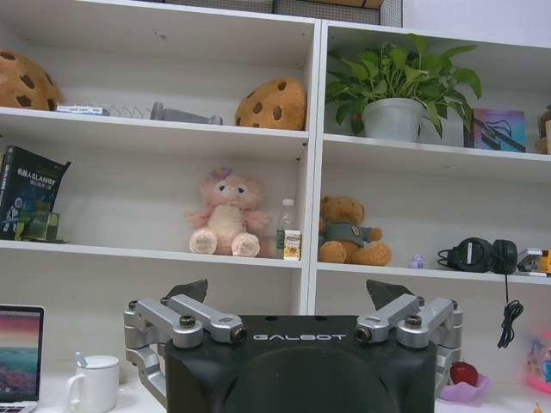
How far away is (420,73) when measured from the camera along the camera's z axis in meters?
0.834

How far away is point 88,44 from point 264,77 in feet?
1.965

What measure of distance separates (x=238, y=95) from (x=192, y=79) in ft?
0.550

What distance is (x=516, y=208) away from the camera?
1.183 m

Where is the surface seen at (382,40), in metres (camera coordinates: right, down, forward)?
(0.326, -0.501, 0.987)

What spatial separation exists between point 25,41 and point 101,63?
0.813 ft

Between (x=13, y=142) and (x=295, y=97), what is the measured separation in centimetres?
92.0

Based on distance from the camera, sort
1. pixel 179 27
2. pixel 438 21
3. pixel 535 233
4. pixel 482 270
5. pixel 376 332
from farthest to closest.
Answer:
pixel 438 21, pixel 535 233, pixel 179 27, pixel 482 270, pixel 376 332

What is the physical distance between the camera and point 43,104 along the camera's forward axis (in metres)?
0.998

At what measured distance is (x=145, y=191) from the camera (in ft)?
3.587

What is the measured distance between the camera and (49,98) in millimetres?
1024

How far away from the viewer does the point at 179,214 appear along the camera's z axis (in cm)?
109.0

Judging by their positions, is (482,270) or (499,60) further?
(499,60)

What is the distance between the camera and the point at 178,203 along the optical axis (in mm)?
1095

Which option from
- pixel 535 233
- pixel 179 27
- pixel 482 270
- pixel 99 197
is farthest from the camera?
pixel 535 233

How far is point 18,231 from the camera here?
92.7 cm

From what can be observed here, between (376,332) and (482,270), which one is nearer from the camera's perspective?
(376,332)

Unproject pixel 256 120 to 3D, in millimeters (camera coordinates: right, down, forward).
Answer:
(-46, -270, 1019)

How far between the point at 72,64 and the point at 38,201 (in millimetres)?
492

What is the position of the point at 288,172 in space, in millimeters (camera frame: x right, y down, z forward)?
(56, -123, 1136)

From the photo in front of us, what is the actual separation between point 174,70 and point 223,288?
760mm

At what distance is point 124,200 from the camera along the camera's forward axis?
1.085m

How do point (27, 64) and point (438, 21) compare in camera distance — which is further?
point (438, 21)
